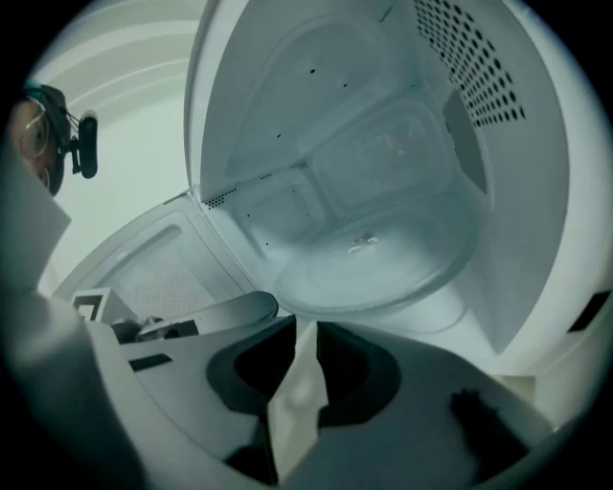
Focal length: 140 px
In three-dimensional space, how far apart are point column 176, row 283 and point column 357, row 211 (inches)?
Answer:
14.3
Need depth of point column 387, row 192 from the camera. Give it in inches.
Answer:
9.8
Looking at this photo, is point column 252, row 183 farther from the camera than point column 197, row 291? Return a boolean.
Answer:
True
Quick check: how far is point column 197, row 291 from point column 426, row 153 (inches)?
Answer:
16.1
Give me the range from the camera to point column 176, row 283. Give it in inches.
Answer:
6.4
